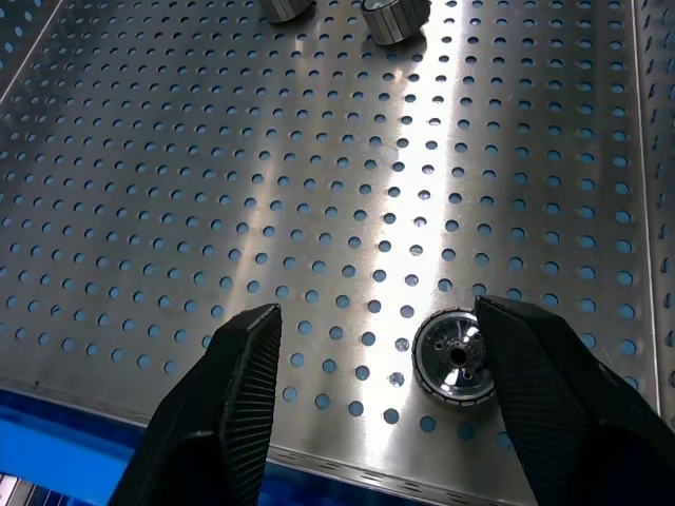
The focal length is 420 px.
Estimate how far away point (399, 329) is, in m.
0.196
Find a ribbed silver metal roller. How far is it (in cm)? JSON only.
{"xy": [392, 21], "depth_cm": 24.3}
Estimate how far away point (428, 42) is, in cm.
25.7
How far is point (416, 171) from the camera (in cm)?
22.5
